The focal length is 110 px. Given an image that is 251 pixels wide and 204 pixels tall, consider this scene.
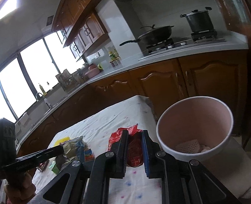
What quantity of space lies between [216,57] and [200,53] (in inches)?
3.96

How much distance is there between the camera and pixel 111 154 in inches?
3.10

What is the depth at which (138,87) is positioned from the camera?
0.98m

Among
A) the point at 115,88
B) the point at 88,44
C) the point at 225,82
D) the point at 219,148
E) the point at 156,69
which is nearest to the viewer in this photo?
the point at 219,148

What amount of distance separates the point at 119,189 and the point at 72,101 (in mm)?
1504

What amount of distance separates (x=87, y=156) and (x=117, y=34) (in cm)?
123.5

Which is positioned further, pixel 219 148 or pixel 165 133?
pixel 165 133

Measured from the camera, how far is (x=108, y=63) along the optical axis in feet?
5.46

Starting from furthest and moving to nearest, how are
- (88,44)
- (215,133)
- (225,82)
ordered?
1. (88,44)
2. (225,82)
3. (215,133)

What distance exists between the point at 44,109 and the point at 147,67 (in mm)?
1801

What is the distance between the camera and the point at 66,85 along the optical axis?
169.9 cm

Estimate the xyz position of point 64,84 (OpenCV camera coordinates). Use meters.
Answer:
(-1.046, -0.301, 1.682)

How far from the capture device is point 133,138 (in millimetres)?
117

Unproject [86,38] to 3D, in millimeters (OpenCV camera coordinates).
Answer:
(-608, -946, 1400)

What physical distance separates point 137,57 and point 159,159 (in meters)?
1.16

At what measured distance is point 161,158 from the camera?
72 millimetres

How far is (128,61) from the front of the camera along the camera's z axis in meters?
1.22

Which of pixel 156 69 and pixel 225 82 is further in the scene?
pixel 156 69

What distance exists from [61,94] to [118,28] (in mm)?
1435

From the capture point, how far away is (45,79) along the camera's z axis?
5.538ft

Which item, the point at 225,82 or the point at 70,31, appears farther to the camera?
the point at 70,31

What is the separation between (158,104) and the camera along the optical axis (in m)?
0.94

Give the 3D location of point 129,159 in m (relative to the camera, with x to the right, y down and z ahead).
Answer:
(0.004, 0.062, 0.107)
